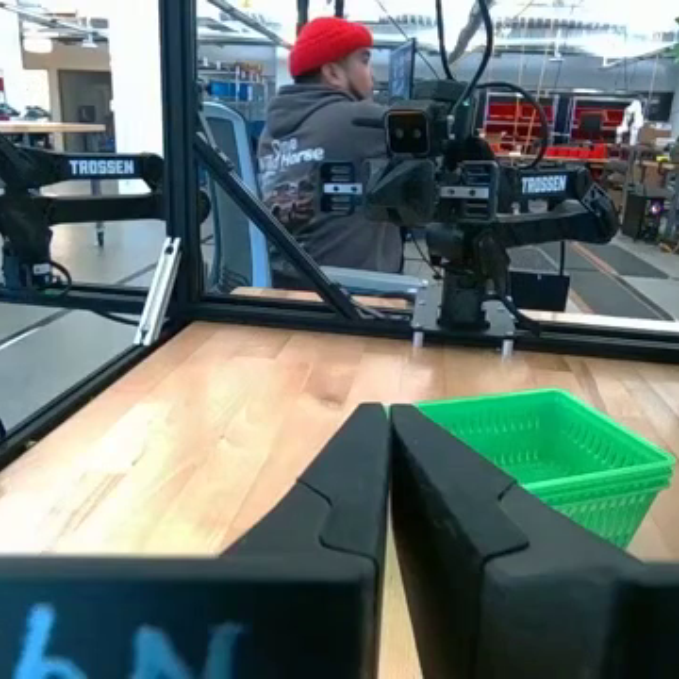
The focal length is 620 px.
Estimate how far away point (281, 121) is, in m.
1.553
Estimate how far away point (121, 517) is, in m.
0.401
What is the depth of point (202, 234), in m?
0.799
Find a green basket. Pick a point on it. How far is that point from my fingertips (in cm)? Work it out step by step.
Where the fingertips would meet: pixel (384, 443), depth ≈ 10.9 cm
Green basket: pixel (547, 417), depth ≈ 44.7 cm
Ahead = object depth - fingertip depth = 44.7 - 10.9 = 33.8 cm
Right of the fingertips ≈ 15.3 cm
Down from the fingertips ≈ 3.9 cm
Straight-line distance = √(ahead² + right² + down²) = √(33.8² + 15.3² + 3.9²) = 37.3 cm
